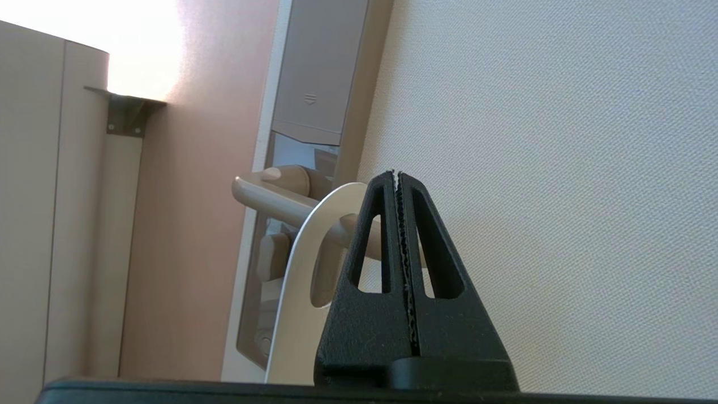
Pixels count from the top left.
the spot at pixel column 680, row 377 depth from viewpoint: 6 in
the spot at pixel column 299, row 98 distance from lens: 11 in
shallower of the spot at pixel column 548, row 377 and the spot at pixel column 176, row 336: The spot at pixel column 548, row 377
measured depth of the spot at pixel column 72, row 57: 18 in
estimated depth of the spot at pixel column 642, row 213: 7 in
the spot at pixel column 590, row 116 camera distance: 7 in
